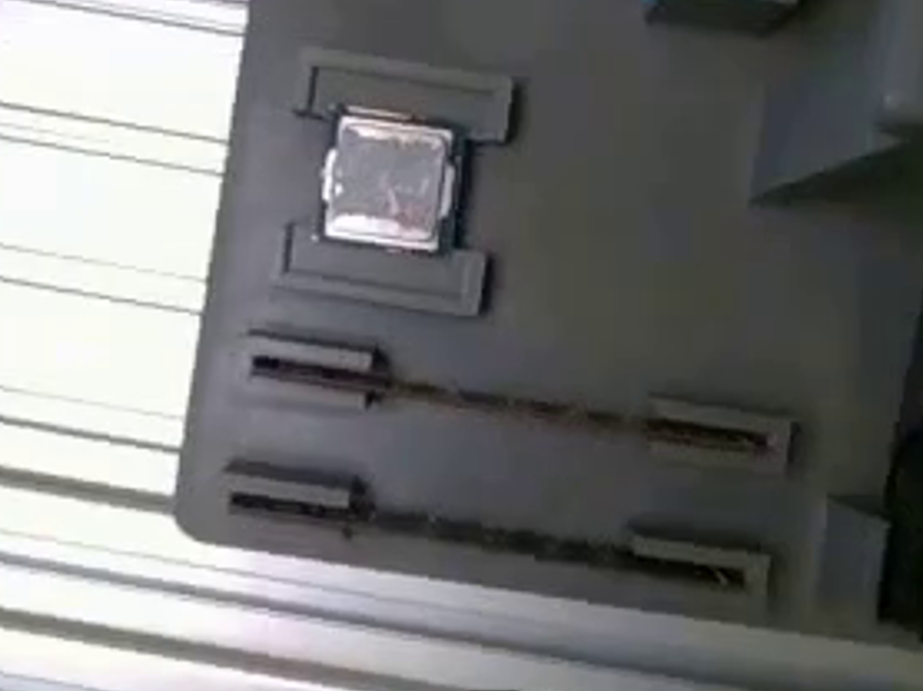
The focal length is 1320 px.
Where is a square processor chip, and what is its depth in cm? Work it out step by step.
Pixel: (386, 164)
Opposite edges: (323, 173), (458, 192)
Span in the image = sqrt((458 - 323)**2 + (192 - 173)**2) = 136 px
True span ~ 3.6 cm
Depth = focal length * true span / span in the image = 1320 * 3.6 / 136 = 34.9 cm
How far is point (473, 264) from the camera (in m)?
0.348
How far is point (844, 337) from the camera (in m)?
0.357
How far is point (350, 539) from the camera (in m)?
0.355
